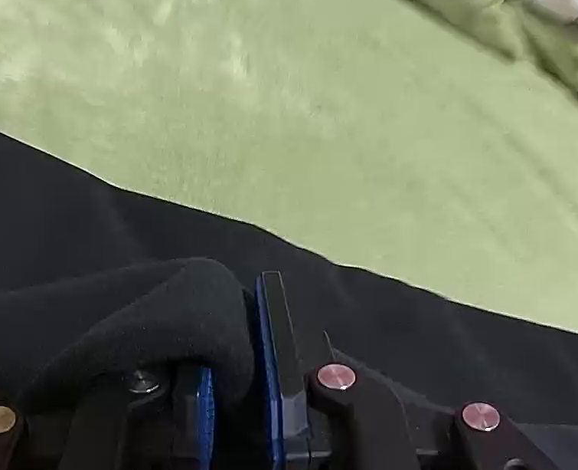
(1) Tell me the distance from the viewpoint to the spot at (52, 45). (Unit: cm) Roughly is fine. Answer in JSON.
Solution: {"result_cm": 24}
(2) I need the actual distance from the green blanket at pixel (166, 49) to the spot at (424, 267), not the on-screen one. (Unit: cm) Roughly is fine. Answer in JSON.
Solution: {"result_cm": 21}
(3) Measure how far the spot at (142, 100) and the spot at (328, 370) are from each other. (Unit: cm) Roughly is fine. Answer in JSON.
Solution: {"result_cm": 21}
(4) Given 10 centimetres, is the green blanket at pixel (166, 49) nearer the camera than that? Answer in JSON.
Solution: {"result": false}
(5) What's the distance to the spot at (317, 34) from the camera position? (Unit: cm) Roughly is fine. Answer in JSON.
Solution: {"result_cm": 36}
